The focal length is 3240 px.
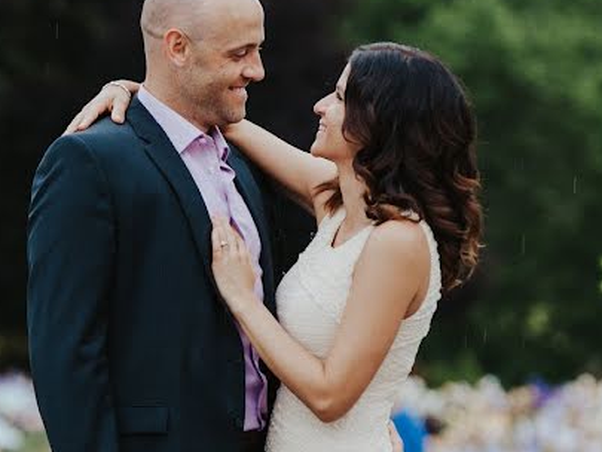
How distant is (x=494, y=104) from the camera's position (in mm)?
49622

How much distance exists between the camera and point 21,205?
1480 inches

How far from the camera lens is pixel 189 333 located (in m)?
6.23

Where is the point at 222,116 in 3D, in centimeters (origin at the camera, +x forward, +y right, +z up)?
(645, -16, 22)

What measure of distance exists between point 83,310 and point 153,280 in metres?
0.22

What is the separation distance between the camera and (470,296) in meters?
36.6

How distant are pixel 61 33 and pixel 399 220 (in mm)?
31908

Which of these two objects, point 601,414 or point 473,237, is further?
point 601,414

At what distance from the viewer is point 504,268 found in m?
48.3

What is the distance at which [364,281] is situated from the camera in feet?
20.2

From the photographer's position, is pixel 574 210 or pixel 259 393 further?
pixel 574 210

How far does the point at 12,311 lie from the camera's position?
37487mm

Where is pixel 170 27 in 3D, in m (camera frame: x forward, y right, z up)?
(6.26, -0.25, 0.38)

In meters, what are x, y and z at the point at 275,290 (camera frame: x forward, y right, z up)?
(6.70, -0.05, -0.13)

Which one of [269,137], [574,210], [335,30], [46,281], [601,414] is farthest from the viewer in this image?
[574,210]

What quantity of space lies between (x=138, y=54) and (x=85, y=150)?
94.9 feet

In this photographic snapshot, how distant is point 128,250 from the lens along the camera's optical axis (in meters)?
6.20

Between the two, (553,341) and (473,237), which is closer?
(473,237)

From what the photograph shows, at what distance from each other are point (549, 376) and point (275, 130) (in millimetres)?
17479

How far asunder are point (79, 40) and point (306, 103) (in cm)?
417

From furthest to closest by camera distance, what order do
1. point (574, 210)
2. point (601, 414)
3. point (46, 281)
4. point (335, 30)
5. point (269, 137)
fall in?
point (574, 210)
point (335, 30)
point (601, 414)
point (269, 137)
point (46, 281)

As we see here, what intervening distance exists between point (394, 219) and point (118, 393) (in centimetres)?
63

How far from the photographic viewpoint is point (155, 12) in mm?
6271
